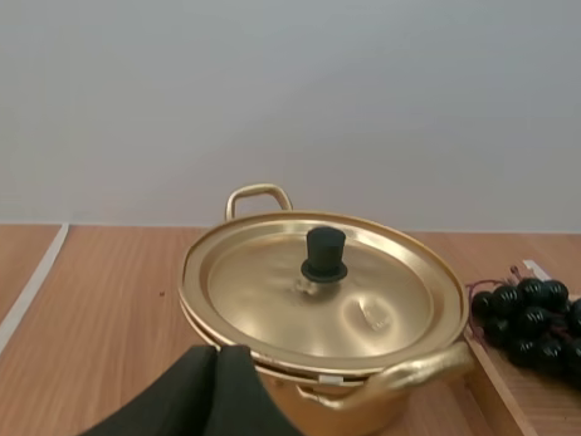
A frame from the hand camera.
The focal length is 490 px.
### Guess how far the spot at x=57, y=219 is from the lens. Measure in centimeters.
Looks like 47.3cm.

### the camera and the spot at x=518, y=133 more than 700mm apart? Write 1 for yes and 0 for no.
0

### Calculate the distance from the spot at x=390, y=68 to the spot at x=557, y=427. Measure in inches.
Straight line: 12.1in.

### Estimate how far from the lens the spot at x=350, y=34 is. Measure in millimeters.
The camera is 423mm from the spot at x=350, y=34.

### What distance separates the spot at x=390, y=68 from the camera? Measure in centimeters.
About 44.0cm.

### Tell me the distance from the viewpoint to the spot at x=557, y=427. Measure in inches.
Roughly 11.2in.

